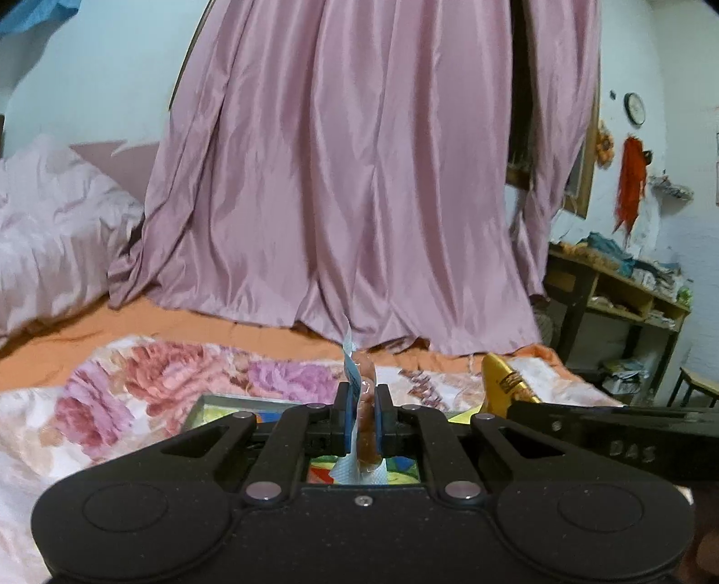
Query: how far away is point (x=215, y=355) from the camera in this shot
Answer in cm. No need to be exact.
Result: Around 43 centimeters
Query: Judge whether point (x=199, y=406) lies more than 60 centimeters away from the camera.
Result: Nope
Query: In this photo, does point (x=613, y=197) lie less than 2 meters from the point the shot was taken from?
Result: Yep
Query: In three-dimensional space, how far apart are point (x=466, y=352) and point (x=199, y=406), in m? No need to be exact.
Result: Around 0.64 meters
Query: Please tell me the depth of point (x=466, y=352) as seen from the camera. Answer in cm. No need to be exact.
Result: Around 78 centimeters
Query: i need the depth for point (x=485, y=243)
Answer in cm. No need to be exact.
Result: Around 97 centimeters
